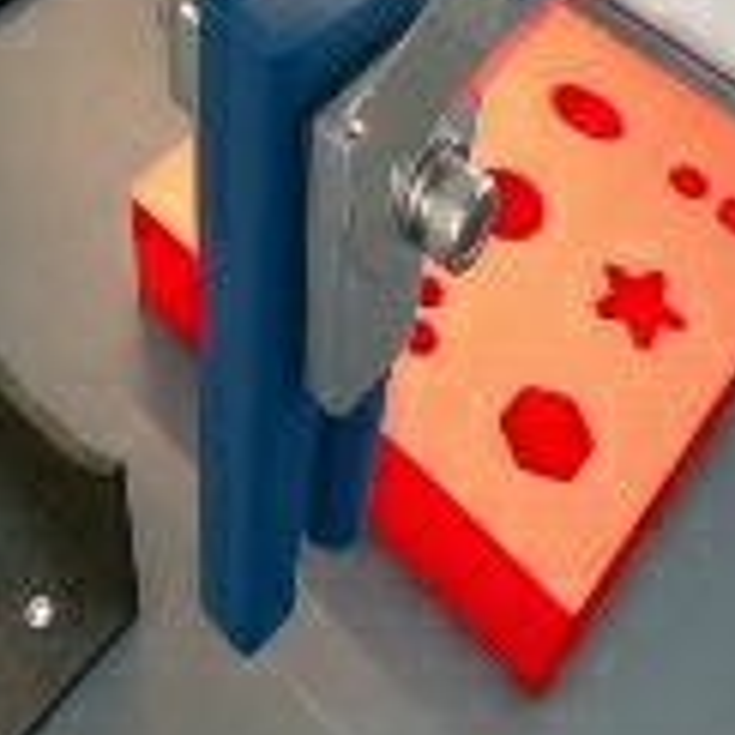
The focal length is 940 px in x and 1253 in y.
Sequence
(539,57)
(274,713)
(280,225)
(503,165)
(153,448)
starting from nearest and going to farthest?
1. (280,225)
2. (274,713)
3. (153,448)
4. (503,165)
5. (539,57)

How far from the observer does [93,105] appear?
1.671 feet

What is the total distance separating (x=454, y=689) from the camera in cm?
36.2

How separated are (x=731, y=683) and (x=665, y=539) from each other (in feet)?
0.172

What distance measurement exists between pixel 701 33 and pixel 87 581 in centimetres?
32.3

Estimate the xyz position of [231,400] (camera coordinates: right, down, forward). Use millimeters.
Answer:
(-21, 4, 144)

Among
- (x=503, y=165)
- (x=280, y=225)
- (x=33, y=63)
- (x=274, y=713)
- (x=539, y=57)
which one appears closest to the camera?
(x=280, y=225)

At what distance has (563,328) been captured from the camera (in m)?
0.394

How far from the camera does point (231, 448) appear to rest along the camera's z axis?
150mm

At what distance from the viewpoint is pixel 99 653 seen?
0.347 m

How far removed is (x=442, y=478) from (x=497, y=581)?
0.115 ft

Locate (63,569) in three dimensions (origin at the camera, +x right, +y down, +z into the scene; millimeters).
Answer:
(-120, 60, 358)

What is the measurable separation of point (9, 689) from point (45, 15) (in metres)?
0.331

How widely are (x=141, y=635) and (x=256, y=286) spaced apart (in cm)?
25.4

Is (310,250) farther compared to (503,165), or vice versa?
(503,165)

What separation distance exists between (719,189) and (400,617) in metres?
0.210

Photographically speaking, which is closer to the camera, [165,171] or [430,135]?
[430,135]

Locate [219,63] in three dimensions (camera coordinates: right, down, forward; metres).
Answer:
(-0.018, -0.028, 0.116)

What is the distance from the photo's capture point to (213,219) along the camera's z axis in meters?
0.129

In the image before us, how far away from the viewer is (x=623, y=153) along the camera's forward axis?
1.493 ft

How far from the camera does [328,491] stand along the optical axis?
0.177 metres

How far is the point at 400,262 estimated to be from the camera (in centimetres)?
12.6

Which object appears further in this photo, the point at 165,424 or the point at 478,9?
the point at 165,424
